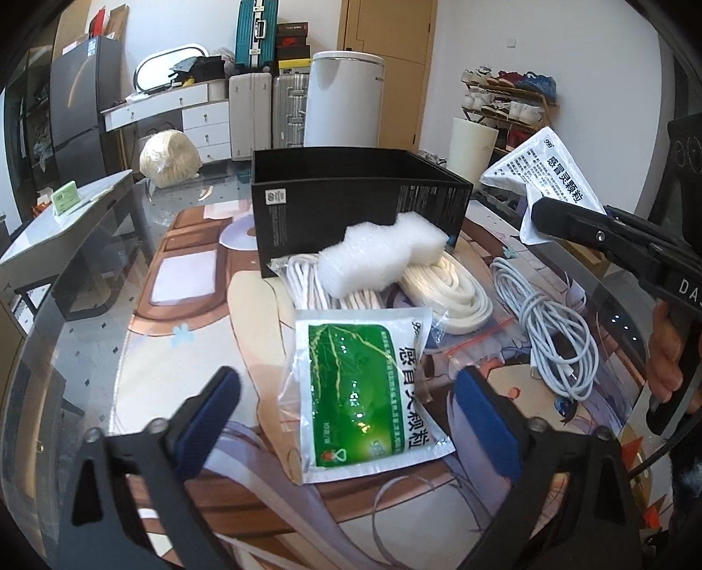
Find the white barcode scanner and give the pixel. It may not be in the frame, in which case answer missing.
missing
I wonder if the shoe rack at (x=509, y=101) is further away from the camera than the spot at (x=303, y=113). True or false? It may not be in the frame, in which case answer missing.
False
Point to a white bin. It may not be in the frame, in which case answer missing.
(x=345, y=101)
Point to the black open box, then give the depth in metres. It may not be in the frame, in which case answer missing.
(x=351, y=197), 0.177 m
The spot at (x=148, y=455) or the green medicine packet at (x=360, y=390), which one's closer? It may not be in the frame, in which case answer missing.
The spot at (x=148, y=455)
